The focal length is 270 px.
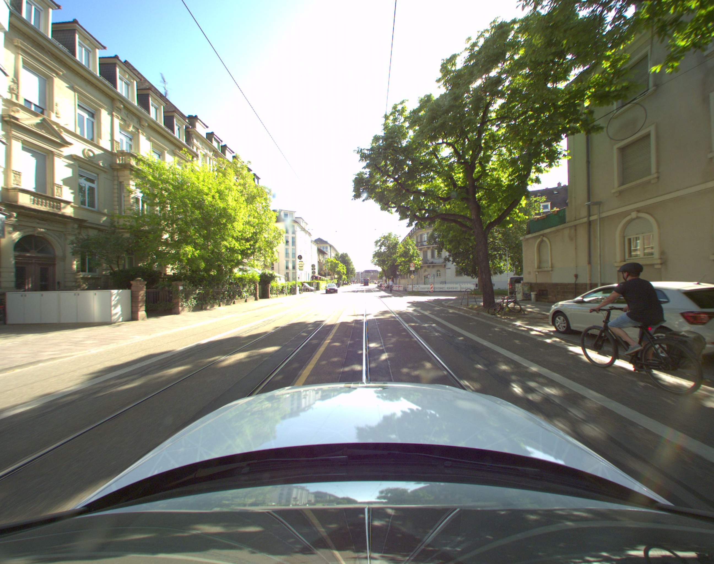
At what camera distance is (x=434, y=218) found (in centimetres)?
1463

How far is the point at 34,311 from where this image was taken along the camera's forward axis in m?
10.4

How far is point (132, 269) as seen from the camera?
15.7 m

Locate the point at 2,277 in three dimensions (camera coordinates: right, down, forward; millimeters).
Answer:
(-15344, -118, 11389)

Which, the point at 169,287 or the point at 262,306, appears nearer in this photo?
the point at 169,287

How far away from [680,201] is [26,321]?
2402cm

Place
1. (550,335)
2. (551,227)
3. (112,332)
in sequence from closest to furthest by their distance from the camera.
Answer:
(550,335)
(112,332)
(551,227)

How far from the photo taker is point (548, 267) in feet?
50.3

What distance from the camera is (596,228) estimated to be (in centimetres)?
1198

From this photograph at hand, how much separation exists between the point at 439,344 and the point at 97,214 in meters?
20.4

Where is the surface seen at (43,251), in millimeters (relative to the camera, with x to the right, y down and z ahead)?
(-16480, -1505, 13804)

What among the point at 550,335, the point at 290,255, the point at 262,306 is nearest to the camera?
the point at 550,335

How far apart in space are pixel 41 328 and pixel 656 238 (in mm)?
22115

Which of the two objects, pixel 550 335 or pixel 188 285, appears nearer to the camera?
pixel 550 335

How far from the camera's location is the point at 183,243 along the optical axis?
14.5 meters

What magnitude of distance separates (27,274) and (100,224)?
4403mm

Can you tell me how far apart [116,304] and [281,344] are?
8.62 m

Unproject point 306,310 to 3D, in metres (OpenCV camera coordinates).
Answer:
(-3.23, 1.72, 15.42)

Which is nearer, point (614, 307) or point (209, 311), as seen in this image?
point (614, 307)

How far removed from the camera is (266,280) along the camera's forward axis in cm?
2734

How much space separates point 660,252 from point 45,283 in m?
26.8

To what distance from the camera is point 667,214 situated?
9170mm

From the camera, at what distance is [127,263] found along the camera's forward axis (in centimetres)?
1794
